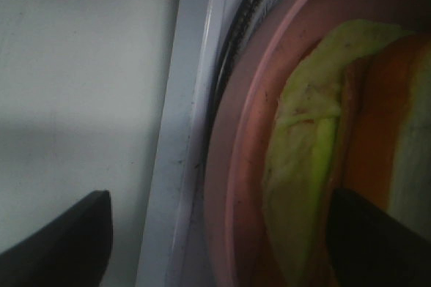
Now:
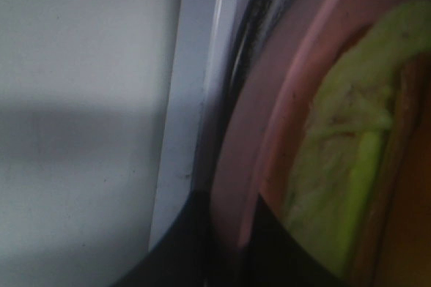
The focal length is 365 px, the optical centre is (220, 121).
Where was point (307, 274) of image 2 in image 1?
on the gripper
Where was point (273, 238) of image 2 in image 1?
on the gripper
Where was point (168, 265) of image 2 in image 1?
on the gripper
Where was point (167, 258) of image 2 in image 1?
on the gripper
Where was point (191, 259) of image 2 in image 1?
on the gripper
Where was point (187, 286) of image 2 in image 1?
on the gripper
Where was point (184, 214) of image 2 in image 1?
on the gripper
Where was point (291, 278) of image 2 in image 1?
on the gripper
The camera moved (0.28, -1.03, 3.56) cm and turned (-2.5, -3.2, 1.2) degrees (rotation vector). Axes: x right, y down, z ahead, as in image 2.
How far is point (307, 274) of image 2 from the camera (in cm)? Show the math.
Same point in image 1: it moves with the camera, so can't triangulate
Depth by eye: about 7.1 cm
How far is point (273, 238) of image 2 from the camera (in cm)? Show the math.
Same point in image 1: it moves with the camera, so can't triangulate
Depth by eye: about 8.6 cm
